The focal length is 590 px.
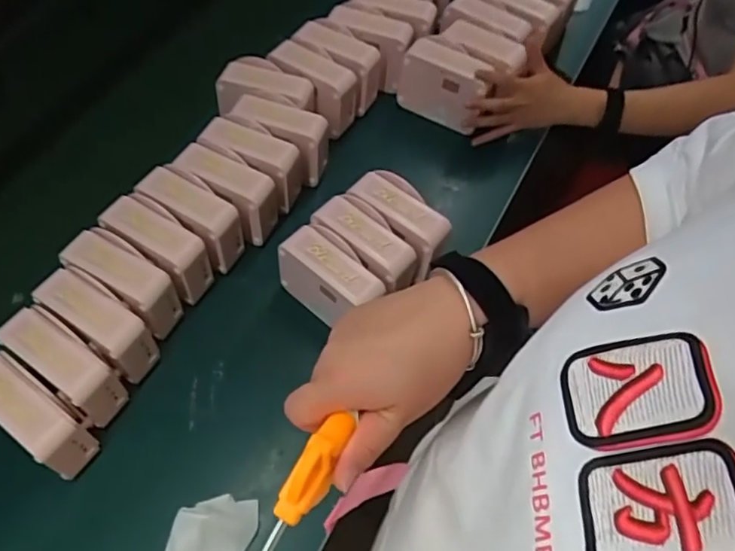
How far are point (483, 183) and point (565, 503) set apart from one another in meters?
0.657

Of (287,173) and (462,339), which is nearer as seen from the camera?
(462,339)

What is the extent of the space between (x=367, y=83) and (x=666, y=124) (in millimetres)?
401

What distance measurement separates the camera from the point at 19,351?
56.2 cm

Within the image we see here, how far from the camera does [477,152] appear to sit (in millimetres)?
848

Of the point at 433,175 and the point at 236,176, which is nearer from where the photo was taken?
the point at 236,176

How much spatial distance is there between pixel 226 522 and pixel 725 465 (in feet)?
1.572

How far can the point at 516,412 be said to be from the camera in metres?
0.271

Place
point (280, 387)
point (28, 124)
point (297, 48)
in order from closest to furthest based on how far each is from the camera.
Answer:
point (280, 387)
point (297, 48)
point (28, 124)

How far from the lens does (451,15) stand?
0.850 metres

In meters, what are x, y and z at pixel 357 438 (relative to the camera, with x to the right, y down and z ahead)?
(-0.006, 0.096, 0.350)

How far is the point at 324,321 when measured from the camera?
690 millimetres

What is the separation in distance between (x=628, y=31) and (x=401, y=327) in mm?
1028

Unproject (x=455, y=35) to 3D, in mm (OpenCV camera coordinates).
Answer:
(118, -324, 810)

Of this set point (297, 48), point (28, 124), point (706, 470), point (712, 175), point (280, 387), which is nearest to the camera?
point (706, 470)

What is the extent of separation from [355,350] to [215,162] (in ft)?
1.401

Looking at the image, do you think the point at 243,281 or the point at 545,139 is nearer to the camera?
the point at 243,281

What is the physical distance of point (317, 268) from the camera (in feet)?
2.067

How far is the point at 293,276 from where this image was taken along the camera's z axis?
67.3 cm

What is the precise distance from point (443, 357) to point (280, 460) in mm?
346

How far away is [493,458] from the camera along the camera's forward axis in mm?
276

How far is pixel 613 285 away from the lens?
0.264 meters

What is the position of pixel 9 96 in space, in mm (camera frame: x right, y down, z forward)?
(-656, -328, 1043)
